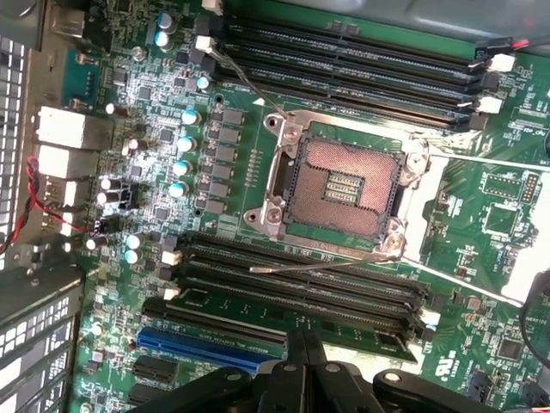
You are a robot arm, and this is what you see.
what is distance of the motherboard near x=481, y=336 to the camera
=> around 0.20 metres
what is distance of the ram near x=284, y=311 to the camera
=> around 0.20 metres
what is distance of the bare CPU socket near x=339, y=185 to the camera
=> around 0.19 metres
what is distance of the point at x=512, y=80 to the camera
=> around 0.18 metres
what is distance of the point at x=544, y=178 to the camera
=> around 0.19 metres
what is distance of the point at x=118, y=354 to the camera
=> around 0.22 metres
